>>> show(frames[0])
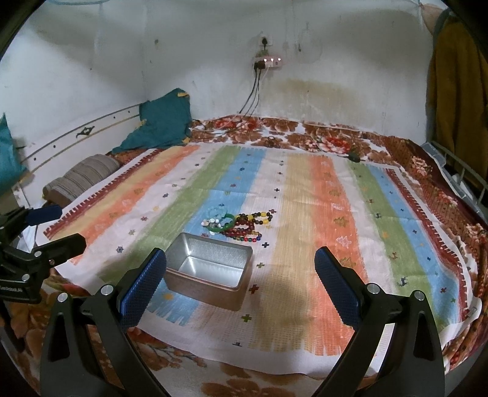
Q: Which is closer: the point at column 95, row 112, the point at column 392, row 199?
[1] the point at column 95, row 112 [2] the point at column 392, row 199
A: [2] the point at column 392, row 199
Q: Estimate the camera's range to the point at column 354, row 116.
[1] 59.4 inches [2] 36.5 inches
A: [2] 36.5 inches
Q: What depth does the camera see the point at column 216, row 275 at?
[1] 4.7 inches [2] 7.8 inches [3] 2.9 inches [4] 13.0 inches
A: [4] 13.0 inches
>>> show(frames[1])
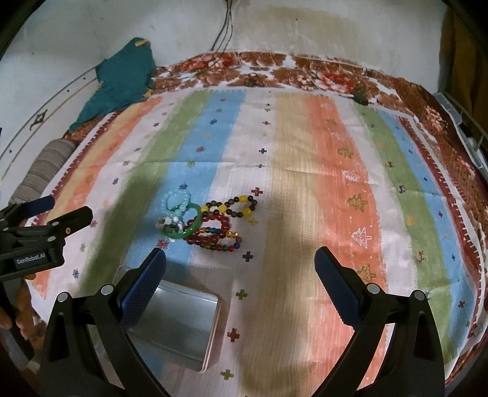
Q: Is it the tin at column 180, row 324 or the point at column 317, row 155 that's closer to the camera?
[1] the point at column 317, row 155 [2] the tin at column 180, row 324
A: [2] the tin at column 180, row 324
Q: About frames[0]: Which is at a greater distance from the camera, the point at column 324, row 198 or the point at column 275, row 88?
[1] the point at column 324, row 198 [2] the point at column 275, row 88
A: [2] the point at column 275, row 88
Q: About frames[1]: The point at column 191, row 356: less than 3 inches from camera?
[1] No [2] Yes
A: [1] No
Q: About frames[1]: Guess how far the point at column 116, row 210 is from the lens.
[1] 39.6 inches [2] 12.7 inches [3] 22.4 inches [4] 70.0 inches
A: [2] 12.7 inches
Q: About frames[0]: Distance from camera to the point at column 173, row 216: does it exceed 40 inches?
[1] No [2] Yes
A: [1] No
